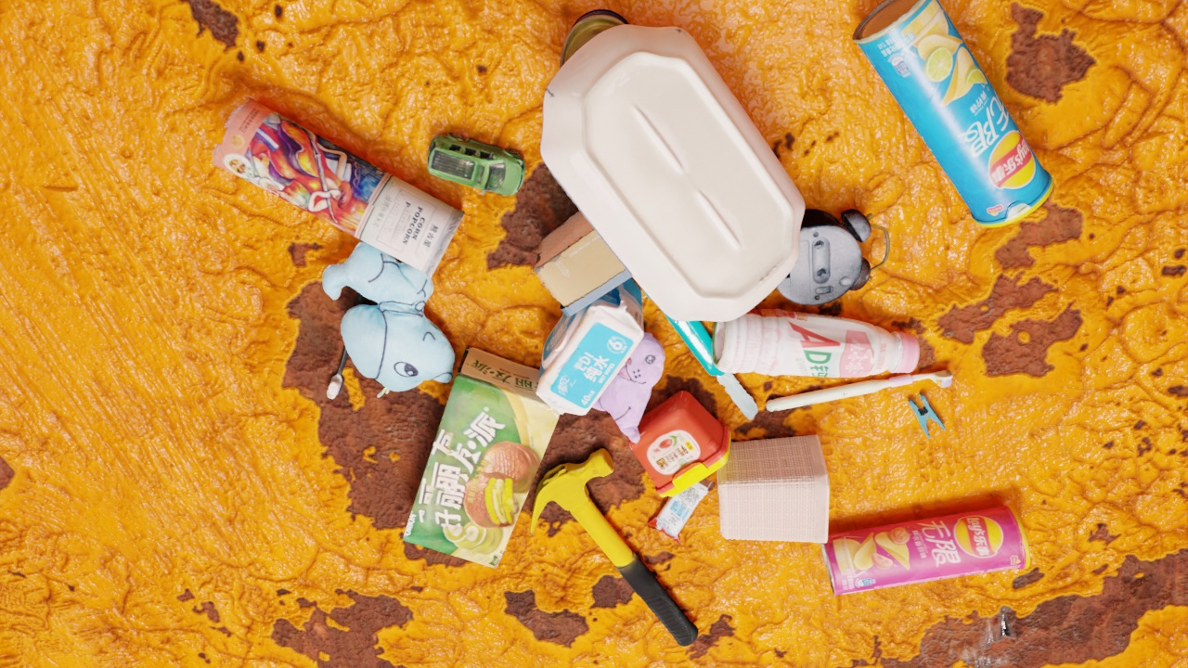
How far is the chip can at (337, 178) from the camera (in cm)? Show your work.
Opposite edges: (224, 125), (449, 242)
Real size parallel to the image plane ~ 23.2 cm
Size in the image = sqrt((449 - 224)**2 + (242 - 125)**2) = 254 px
Focal length ~ 850 px
Depth = focal length * real size / size in the image = 850 * 23.2 / 254 = 77.6 cm
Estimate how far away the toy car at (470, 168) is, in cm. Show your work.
Opposite edges: (428, 151), (523, 178)
Real size parallel to the image plane ~ 9.1 cm
Size in the image = sqrt((523 - 428)**2 + (178 - 151)**2) = 99 px
Depth = focal length * real size / size in the image = 850 * 9.1 / 99 = 78.1 cm
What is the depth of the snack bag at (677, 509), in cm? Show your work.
Opposite edges: (707, 479), (669, 536)
Real size parallel to the image plane ~ 7.8 cm
Size in the image = sqrt((707 - 669)**2 + (536 - 479)**2) = 69 px
Depth = focal length * real size / size in the image = 850 * 7.8 / 69 = 96.1 cm
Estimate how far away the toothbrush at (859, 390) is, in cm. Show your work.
Opposite edges: (765, 403), (953, 376)
Real size parallel to the image plane ~ 19.8 cm
Size in the image = sqrt((953 - 765)**2 + (403 - 376)**2) = 190 px
Depth = focal length * real size / size in the image = 850 * 19.8 / 190 = 88.6 cm
